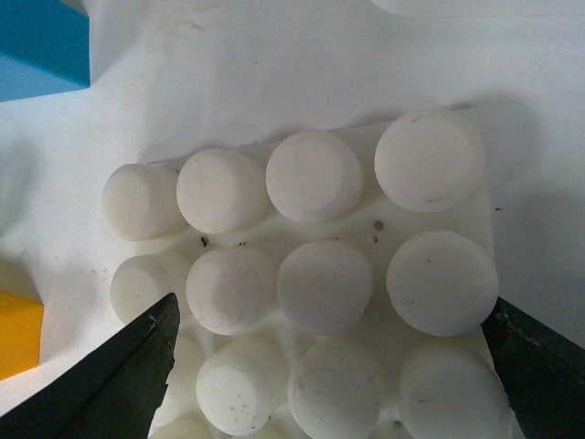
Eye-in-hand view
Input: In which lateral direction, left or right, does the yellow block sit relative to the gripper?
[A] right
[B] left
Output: B
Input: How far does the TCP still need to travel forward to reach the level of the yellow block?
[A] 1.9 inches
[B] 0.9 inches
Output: A
